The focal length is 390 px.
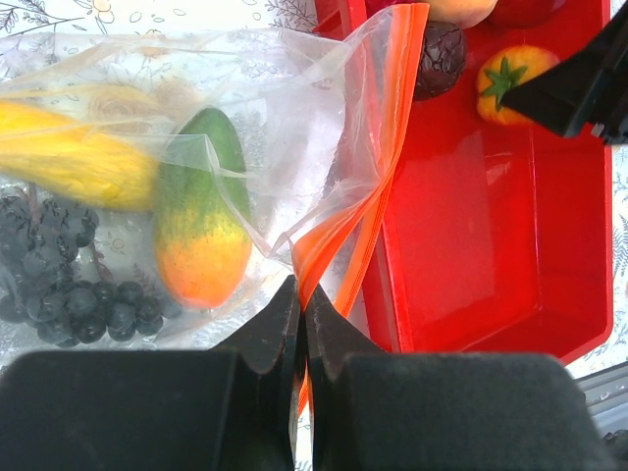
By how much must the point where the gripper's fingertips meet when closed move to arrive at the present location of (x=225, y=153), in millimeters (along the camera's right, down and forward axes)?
(-48, -70, 85)

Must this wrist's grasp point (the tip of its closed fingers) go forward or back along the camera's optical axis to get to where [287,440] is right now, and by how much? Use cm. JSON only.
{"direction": "back", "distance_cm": 8.8}

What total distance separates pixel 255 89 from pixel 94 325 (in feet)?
0.686

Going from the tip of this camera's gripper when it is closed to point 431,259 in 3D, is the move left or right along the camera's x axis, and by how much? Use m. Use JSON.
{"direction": "right", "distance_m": 0.132}

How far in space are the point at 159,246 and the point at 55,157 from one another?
0.275 ft

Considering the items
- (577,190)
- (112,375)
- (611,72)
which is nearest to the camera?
(112,375)

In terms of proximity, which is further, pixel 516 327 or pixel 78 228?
pixel 516 327

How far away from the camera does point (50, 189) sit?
237mm

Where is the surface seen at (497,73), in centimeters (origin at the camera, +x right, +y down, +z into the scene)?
(18.6, -16.1, 36.9)

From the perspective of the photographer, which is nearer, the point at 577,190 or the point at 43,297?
the point at 43,297

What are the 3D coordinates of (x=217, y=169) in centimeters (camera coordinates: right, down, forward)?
(-5.3, -4.2, 23.0)

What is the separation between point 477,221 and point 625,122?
0.541 feet

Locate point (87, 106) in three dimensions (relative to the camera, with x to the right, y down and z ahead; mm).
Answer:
(-147, -89, 257)

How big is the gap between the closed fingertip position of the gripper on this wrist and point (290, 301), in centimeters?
3.7

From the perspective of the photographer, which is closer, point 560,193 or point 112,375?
point 112,375

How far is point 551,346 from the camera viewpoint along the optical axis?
0.422 metres

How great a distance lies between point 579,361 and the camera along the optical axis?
55.4cm

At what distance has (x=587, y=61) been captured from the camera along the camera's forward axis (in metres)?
0.284

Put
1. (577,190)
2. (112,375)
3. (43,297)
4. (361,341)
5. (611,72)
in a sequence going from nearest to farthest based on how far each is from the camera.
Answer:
(112,375), (361,341), (43,297), (611,72), (577,190)

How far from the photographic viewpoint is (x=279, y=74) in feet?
1.029

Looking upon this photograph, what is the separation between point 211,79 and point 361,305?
9.30 inches

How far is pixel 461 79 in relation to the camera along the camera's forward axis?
38.7cm

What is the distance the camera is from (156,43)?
0.274 metres

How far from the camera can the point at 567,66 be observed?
0.297m

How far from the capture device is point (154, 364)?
32 mm

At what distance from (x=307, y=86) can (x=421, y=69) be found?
9.1 cm

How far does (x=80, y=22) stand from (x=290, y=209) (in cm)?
19.4
